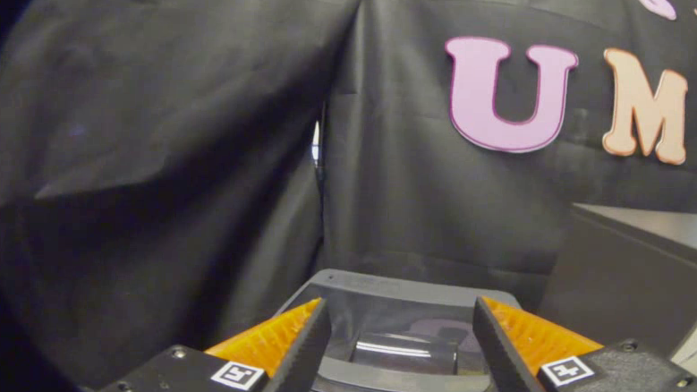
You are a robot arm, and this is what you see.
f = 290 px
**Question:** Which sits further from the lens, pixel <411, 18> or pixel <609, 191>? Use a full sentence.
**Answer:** Ranking pixel <609, 191> and pixel <411, 18> by depth, the farther comes out as pixel <411, 18>.

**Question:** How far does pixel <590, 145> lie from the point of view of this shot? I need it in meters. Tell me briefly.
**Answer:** Measured from the camera, pixel <590, 145> is 0.394 m away.

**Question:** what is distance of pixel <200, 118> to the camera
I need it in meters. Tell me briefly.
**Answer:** Along the camera's viewing axis, pixel <200, 118> is 0.329 m out.

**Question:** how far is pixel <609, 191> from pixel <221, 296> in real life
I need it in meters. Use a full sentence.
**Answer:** In the real scene, pixel <221, 296> and pixel <609, 191> are separated by 0.743 m, point to point.

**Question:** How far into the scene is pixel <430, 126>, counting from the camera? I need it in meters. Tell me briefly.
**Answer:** The depth at pixel <430, 126> is 0.491 m.

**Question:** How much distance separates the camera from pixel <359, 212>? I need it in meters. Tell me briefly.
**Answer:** Measured from the camera, pixel <359, 212> is 0.549 m away.

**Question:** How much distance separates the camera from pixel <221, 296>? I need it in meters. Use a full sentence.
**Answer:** From where the picture was taken, pixel <221, 296> is about 0.443 m away.

